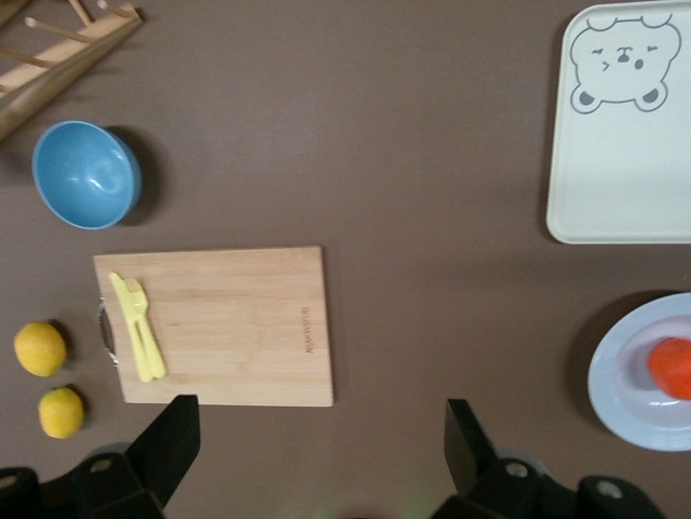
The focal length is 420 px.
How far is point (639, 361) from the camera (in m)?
0.55
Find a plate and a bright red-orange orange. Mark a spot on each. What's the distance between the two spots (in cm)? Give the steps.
Plate: at (653, 421), depth ≈ 56.0 cm
Bright red-orange orange: at (671, 357), depth ≈ 51.6 cm
Offset across the image ≈ 9.7 cm
Depth offset = 56.0 − 51.6 = 4.4 cm
Straight-line distance = √(offset across the image² + depth offset²) = √(9.7² + 4.4²) = 10.7 cm
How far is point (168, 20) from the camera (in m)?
0.52
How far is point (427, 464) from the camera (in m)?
0.64
